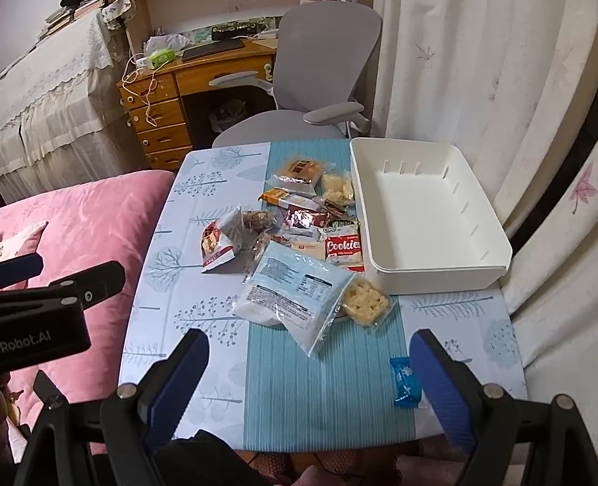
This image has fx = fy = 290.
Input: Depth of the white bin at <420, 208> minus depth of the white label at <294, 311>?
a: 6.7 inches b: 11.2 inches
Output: a
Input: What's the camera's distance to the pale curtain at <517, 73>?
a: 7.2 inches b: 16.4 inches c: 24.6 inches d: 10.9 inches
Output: d
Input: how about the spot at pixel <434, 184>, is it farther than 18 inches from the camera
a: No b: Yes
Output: b
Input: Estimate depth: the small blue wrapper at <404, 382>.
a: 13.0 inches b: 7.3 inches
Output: a
